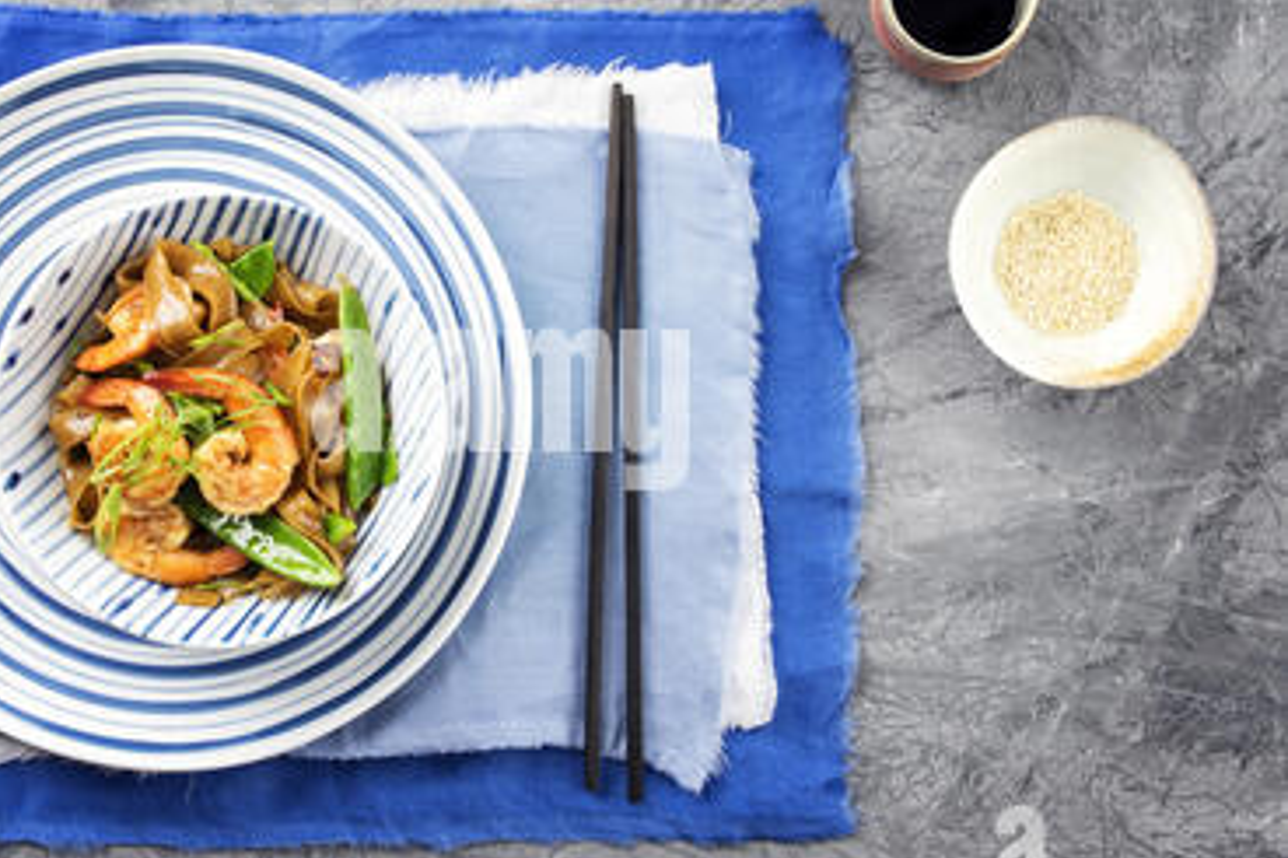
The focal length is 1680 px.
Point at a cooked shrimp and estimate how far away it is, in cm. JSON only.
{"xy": [239, 446], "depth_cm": 50.3}
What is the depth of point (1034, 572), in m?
0.602
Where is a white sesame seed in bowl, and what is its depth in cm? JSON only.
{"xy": [1083, 253], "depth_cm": 59.1}
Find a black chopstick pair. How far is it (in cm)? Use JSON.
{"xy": [610, 443], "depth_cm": 57.4}
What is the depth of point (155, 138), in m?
0.533
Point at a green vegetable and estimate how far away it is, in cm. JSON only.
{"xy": [362, 397], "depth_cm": 51.7}
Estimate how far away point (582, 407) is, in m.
0.576
